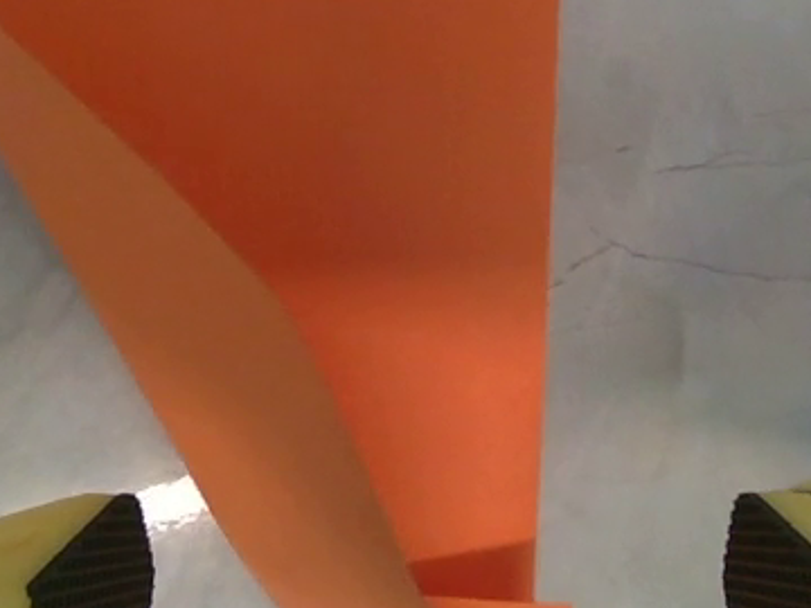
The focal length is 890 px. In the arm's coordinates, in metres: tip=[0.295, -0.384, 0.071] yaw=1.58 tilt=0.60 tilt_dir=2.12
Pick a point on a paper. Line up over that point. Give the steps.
Paper: at (269, 122)
Where the gripper would land: (324, 439)
Error right in the image: about -0.001 m
Error up in the image: about 0.042 m
Image right, in the arm's axes = (cos(yaw), sin(yaw)) = (cos(1.58), sin(1.58)) = (-0.009, 1.000)
Image up, in the arm's axes = (-sin(yaw), cos(yaw)) = (-1.000, -0.009)
Move = error right * image right + error up * image up = -0.001 * (-0.009, 1.000) + 0.042 * (-1.000, -0.009) = (-0.042, -0.001) m
Goal = tip + move = (0.295, -0.384) + (-0.042, -0.001) = (0.253, -0.385) m
Distance to move = sqrt((-0.042)^2 + (-0.001)^2) = 0.042 m
Lined up already (within 0.02 m)? 0.042 >= 0.02, so no
